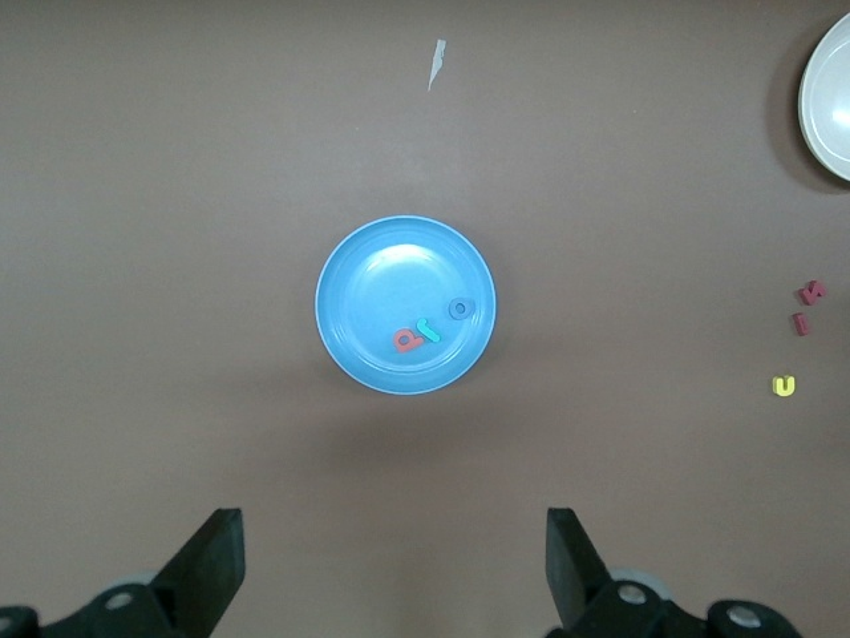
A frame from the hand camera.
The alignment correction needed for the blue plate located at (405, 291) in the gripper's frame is 17 mm left and 62 mm up.
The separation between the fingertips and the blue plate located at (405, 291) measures 432 mm.
